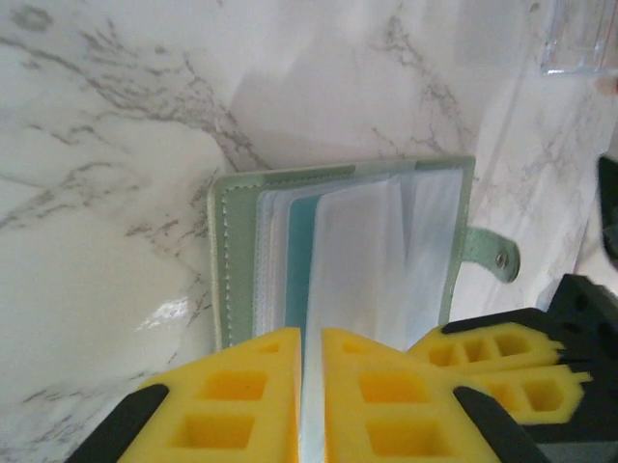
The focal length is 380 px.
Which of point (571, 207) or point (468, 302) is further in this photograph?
point (571, 207)

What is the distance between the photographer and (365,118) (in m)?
0.136

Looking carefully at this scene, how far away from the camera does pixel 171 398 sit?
0.061m

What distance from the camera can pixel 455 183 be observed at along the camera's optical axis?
20.1cm

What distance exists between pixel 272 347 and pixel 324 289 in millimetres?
56

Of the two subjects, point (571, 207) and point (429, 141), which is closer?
point (429, 141)

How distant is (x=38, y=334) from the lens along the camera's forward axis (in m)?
0.078

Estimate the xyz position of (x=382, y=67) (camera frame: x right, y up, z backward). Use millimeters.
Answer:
(27, 59, -136)

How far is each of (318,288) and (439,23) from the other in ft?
0.395

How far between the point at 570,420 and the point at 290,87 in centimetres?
12.1

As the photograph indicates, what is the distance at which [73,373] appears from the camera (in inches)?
3.37

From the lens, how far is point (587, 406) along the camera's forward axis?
0.104 m

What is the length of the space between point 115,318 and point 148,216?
0.084 feet

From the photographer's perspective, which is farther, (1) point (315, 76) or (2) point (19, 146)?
(1) point (315, 76)

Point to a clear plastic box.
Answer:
[579, 40]

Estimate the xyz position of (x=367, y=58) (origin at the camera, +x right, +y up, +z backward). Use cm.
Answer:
(2.1, 5.9, -12.9)

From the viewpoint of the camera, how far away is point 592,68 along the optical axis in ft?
1.152

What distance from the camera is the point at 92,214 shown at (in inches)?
3.17
